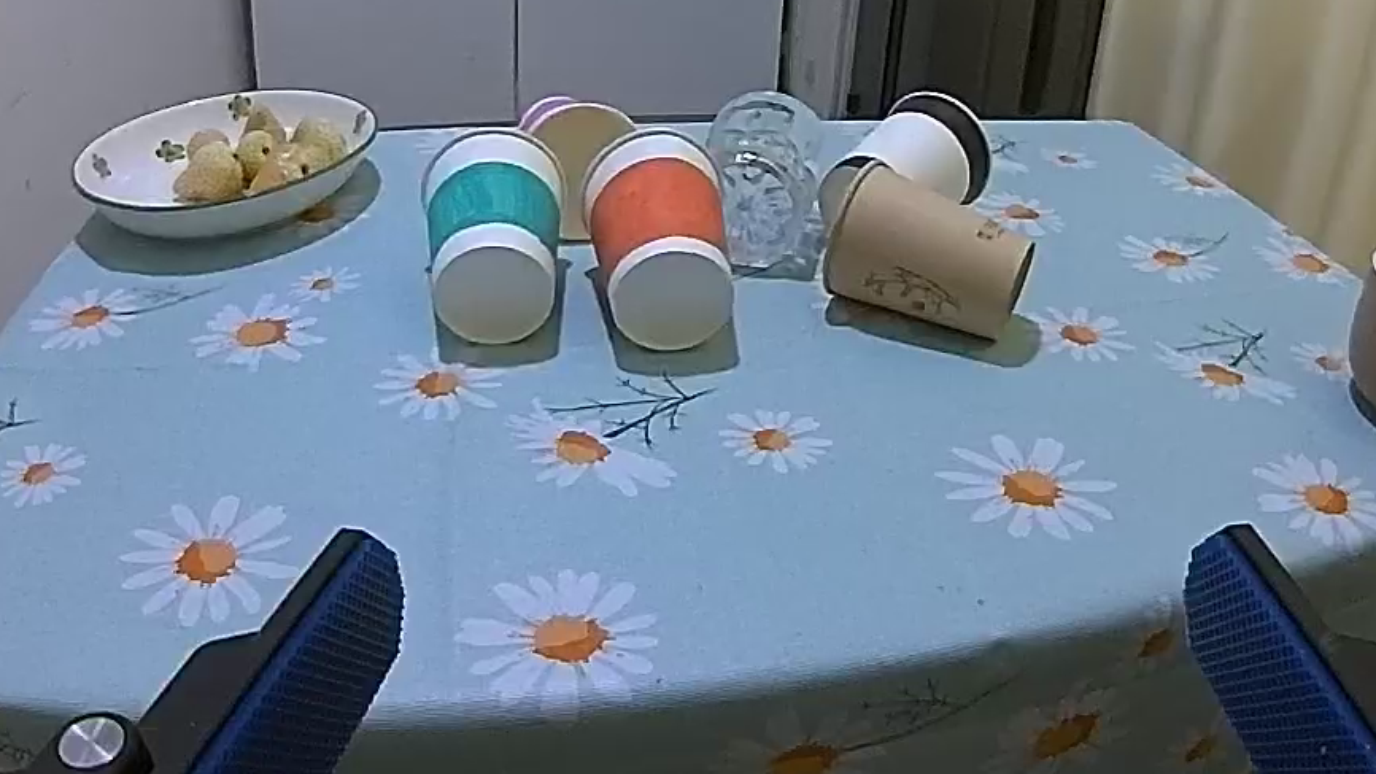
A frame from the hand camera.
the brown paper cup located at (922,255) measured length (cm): 9.2
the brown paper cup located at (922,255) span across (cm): 5.7
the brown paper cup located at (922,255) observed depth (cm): 45.0
